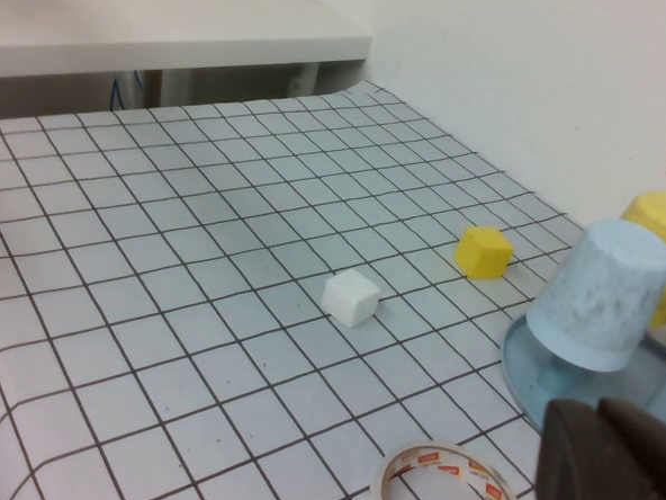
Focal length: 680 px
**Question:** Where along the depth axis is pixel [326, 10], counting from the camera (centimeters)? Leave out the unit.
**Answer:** 106.1

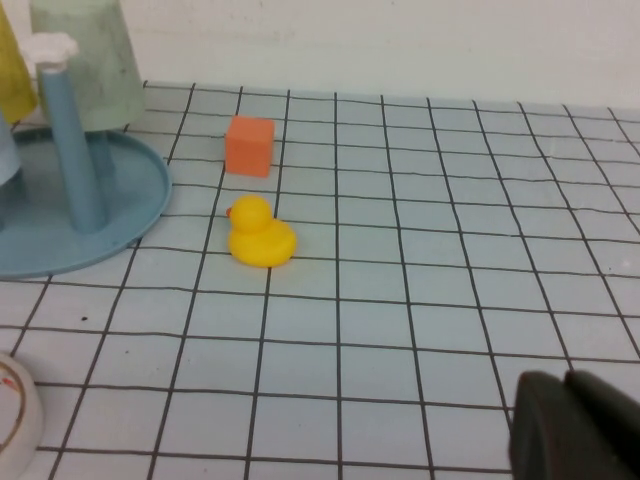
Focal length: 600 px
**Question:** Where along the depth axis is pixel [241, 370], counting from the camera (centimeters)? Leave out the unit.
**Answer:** 37.0

